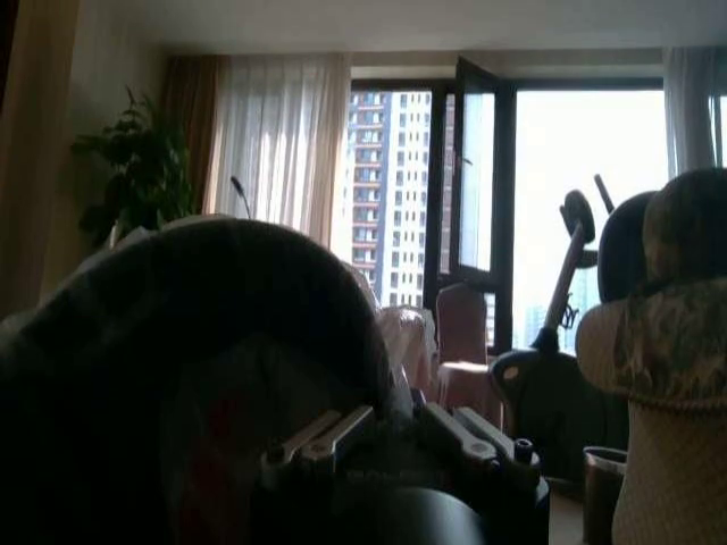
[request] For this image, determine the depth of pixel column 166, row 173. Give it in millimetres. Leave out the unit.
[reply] 2591
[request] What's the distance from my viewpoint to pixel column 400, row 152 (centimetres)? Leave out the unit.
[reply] 336.8
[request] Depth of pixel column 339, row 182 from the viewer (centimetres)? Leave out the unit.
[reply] 321.5
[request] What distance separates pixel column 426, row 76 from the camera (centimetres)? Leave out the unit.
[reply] 332.3
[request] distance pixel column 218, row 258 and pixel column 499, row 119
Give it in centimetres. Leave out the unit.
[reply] 352.7
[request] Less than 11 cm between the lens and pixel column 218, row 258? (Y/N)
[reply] N
